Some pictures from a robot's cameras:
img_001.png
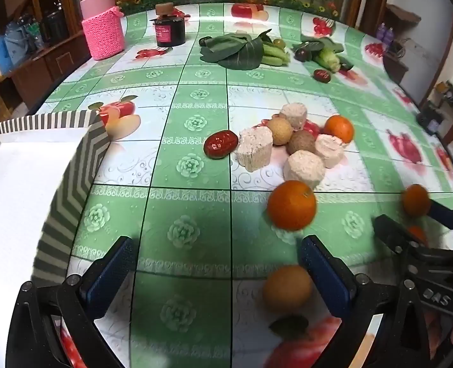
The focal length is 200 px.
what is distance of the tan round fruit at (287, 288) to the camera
8.5cm
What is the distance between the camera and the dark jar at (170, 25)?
25.3cm
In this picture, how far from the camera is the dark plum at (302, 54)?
27.3cm
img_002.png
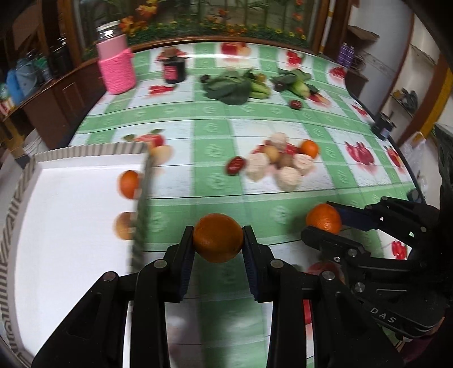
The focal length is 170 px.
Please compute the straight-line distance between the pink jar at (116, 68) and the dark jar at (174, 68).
13.5cm
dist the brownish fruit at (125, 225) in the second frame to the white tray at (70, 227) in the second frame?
9.0cm
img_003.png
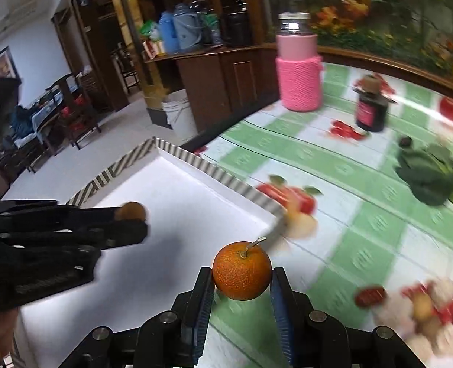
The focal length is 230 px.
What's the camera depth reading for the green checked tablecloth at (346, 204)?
22.5cm
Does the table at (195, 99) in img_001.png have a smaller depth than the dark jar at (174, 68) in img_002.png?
Yes
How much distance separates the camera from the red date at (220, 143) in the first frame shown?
14.1cm
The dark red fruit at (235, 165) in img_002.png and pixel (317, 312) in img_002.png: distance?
17.0cm
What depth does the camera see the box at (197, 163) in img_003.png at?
27.0cm
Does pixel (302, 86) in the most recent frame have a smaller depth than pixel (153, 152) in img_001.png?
No
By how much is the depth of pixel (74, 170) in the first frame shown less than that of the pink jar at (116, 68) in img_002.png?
16.7cm
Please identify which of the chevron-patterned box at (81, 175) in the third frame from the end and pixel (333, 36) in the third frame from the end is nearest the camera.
The chevron-patterned box at (81, 175) in the third frame from the end
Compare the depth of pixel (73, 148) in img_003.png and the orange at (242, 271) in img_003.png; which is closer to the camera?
The orange at (242, 271) in img_003.png
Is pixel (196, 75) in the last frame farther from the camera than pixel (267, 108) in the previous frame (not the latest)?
Yes
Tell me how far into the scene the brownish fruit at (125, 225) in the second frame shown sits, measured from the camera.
14.2cm
